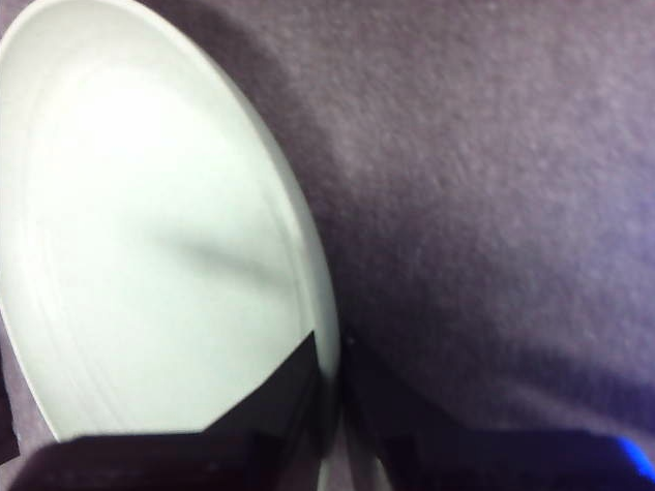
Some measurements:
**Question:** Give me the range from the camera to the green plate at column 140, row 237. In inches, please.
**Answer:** About 6.8 inches.

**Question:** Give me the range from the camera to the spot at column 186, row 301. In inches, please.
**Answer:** About 6.6 inches.

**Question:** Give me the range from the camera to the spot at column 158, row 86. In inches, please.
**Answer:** About 5.7 inches.

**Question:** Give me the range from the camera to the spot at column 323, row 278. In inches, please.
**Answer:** About 4.4 inches.

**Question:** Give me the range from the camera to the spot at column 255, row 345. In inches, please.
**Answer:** About 6.0 inches.

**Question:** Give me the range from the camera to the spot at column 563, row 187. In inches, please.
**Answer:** About 3.8 inches.

